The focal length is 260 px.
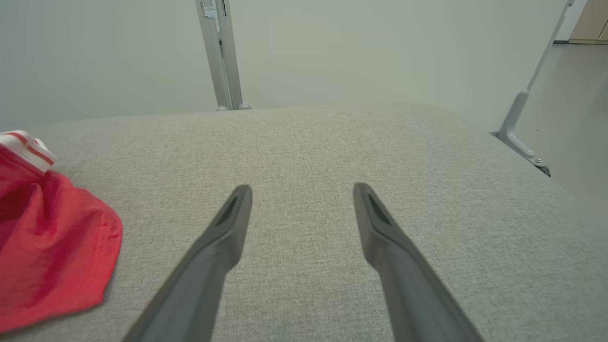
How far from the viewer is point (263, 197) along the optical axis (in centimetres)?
23.6

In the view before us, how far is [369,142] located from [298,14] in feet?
1.44

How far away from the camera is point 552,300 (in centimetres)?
17.6

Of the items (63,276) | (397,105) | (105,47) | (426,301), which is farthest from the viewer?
(105,47)

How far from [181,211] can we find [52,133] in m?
0.29

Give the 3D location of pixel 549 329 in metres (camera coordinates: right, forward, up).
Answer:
(0.157, 0.161, -0.102)

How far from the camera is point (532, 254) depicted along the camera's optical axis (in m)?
0.20

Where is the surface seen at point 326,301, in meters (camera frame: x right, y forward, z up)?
(0.015, 0.168, -0.086)

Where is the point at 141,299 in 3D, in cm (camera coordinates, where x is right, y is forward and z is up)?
(-10.8, 16.3, -8.6)

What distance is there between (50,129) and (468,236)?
53.9 centimetres

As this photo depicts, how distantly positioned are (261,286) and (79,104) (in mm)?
756

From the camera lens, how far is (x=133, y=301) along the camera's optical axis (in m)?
0.16

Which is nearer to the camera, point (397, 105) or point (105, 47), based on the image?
point (397, 105)

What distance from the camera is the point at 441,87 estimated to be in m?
0.76

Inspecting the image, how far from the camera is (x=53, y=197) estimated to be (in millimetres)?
185

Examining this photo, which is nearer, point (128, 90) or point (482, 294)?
point (482, 294)

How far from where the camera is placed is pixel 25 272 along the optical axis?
148 mm

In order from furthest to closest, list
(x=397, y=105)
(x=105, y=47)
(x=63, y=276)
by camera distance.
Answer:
1. (x=105, y=47)
2. (x=397, y=105)
3. (x=63, y=276)

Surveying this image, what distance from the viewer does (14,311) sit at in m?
0.14

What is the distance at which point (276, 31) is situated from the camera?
608 millimetres

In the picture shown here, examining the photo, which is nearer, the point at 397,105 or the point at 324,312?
the point at 324,312

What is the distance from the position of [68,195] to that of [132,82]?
21.63 inches

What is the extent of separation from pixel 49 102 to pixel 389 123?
0.82 m
